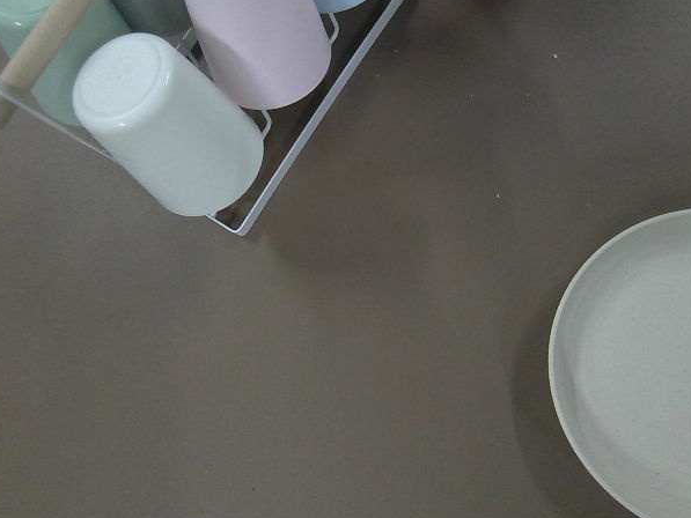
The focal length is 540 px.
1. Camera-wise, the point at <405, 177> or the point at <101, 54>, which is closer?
The point at <101, 54>
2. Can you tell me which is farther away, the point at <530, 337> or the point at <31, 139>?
The point at <31, 139>
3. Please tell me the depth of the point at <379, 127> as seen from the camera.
40 centimetres
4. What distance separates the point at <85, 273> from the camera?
42 centimetres
